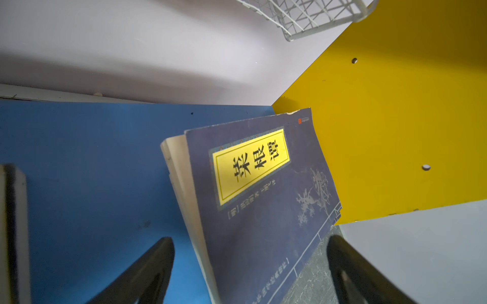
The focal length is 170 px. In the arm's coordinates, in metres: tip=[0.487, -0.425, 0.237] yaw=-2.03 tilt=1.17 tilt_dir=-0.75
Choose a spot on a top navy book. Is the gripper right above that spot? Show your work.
Top navy book: at (263, 196)
Spot straight below the gripper: (236, 248)
Offset right in the image ≈ 0.020 m
Offset up in the image ≈ 0.032 m
Image right, in the arm's axes = (cos(yaw), sin(yaw)) = (cos(-2.03), sin(-2.03)) = (-0.443, -0.896)
Image up, in the arm's axes = (-sin(yaw), cos(yaw)) = (0.896, -0.443)
Move = offset right × image right + offset up × image up = 0.020 × (-0.443, -0.896) + 0.032 × (0.896, -0.443) = (0.020, -0.032) m
Target = tip + move = (0.487, -0.425) + (0.020, -0.032) = (0.507, -0.457) m
Length of the move = √(0.020² + (-0.032)²) = 0.038 m
Lined up (within 0.02 m)? 0.038 ≥ 0.02, so no
